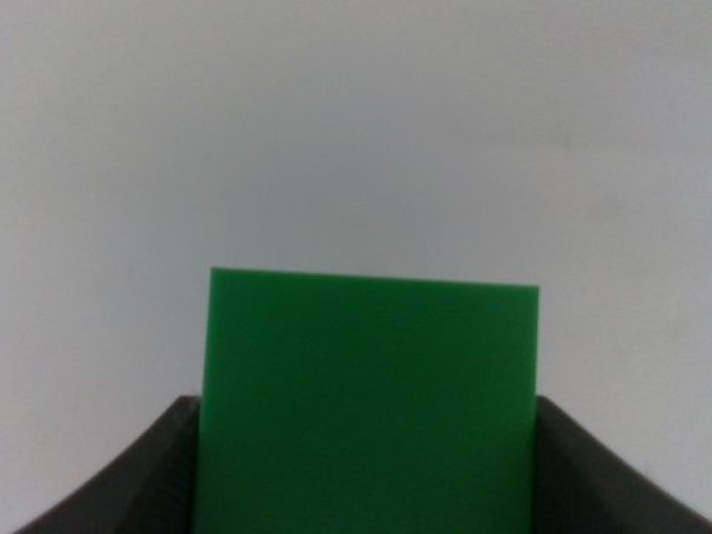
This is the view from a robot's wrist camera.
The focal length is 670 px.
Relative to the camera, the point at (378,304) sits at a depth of 10.6 cm.
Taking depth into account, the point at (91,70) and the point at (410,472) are 26.7 cm apart.
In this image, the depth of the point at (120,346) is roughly 28.7 cm.
